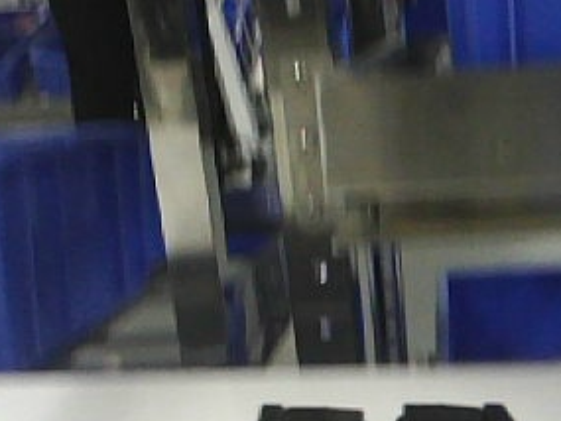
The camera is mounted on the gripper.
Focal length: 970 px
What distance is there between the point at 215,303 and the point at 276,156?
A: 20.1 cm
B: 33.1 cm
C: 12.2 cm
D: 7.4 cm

C

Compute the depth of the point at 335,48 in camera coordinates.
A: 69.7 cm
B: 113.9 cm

A

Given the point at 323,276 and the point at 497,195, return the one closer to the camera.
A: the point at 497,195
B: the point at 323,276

A

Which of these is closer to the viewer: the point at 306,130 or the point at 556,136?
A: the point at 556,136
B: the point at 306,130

A

